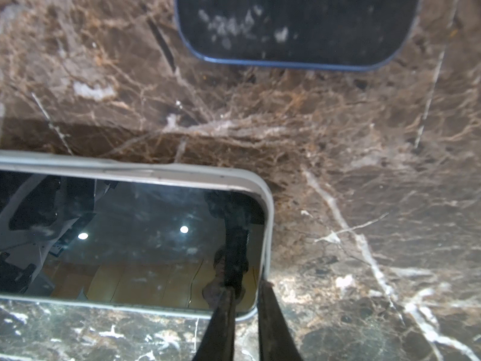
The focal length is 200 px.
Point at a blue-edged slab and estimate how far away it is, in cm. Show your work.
Position in the image: (295, 31)
Edges: (180, 35), (409, 35)
Size in pixels = 409 − 180 = 229 px
Actual size ≈ 6.9 cm
Depth = focal length × actual size ÷ size in pixels = 200 × 6.9 ÷ 229 = 6.0 cm
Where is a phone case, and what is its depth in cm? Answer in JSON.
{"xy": [51, 162], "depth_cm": 8.1}
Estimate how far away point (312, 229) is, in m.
0.093
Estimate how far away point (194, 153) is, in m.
0.083
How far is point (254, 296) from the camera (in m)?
0.092
